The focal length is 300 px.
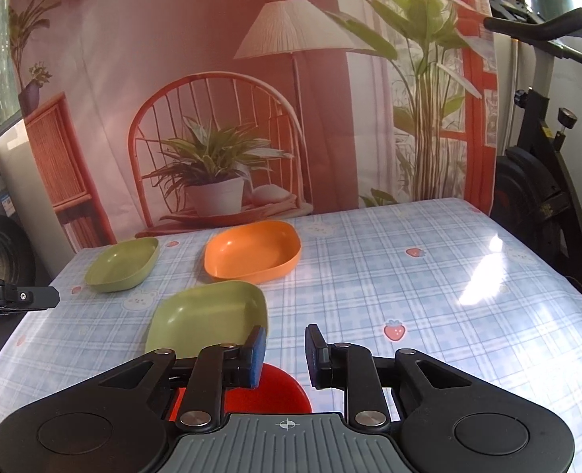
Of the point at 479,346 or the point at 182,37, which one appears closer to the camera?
the point at 479,346

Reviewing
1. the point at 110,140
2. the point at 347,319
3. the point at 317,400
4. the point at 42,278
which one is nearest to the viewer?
the point at 317,400

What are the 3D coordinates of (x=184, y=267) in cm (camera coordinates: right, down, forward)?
(-18.6, 5.2, 49.5)

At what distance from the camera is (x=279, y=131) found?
2.047 feet

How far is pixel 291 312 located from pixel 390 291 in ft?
0.43

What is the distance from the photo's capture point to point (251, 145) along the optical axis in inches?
25.08

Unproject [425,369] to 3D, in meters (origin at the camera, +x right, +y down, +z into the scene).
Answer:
(0.040, 0.039, 0.075)

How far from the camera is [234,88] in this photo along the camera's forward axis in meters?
0.57

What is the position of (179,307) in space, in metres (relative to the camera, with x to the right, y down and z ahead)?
(-0.150, 0.093, 0.371)

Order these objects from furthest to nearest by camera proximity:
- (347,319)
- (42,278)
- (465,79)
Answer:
(42,278) → (465,79) → (347,319)

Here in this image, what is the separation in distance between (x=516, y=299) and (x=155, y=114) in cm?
75.4

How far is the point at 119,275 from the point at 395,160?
0.65m

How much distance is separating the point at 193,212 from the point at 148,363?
0.67 m

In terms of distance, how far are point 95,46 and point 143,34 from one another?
0.13m

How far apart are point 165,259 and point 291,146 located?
36.1 centimetres

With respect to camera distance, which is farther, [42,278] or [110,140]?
[42,278]

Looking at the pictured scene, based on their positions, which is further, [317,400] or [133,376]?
[317,400]

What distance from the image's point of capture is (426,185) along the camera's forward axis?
0.69 meters

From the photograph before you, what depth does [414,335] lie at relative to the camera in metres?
0.30

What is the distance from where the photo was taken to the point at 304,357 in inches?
11.86

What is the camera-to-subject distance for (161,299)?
1.391 ft

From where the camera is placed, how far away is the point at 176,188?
2.231 feet

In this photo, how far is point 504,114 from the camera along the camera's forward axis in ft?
2.75
